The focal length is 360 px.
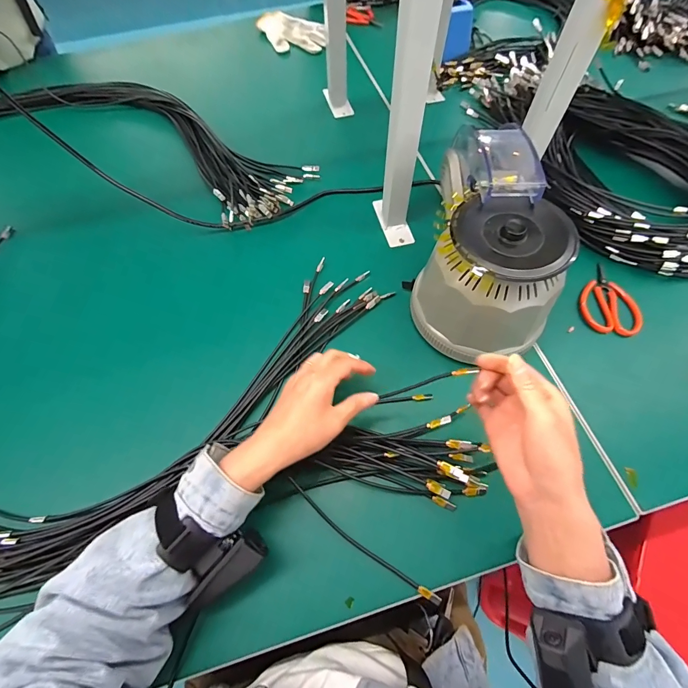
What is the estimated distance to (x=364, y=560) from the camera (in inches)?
15.94

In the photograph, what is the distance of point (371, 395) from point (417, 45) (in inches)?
13.15

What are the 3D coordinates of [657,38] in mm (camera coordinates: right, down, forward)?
(666, -648, 754)

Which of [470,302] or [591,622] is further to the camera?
[470,302]

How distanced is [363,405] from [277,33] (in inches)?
36.66

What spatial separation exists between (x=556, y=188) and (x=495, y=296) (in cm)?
29.5

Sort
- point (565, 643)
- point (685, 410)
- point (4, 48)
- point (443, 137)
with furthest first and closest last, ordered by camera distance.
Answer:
point (4, 48) → point (443, 137) → point (685, 410) → point (565, 643)

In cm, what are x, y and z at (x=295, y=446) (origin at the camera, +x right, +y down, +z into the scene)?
(-4.2, 8.9, 30.8)

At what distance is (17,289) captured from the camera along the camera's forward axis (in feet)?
1.792

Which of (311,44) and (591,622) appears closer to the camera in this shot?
(591,622)

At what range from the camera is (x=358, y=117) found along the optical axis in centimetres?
68.4

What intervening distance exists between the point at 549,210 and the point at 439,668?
509mm

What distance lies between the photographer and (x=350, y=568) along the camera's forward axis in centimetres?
40.2

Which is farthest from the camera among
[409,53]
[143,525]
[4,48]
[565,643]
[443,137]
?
[4,48]

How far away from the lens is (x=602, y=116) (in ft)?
1.935

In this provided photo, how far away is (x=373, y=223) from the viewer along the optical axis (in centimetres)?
55.4

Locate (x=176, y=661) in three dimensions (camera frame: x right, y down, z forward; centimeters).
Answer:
(-14.7, 27.8, 31.2)

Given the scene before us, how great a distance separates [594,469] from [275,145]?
71.7cm

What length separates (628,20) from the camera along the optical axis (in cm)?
76.3

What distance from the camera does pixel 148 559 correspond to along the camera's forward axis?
0.909ft

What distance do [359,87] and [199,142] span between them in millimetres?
348

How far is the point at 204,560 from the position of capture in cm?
30.4

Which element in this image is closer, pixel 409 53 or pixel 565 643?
pixel 565 643
